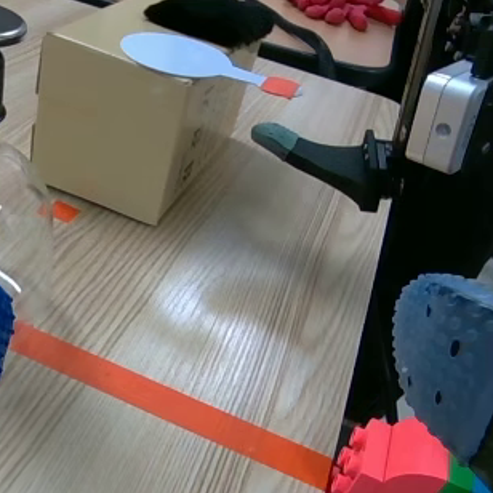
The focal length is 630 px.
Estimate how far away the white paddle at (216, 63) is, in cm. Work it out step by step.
Physical span ≈ 10.5 cm
Edges: (120, 42), (289, 80)
Apparent span = √((289 - 120)² + (80 - 42)²) = 173 px
Depth = focal length × physical span / apparent span = 630 × 10.5 / 173 = 38.2 cm
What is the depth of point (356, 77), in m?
0.757
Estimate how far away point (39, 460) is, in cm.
27.3
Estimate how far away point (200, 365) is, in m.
0.333
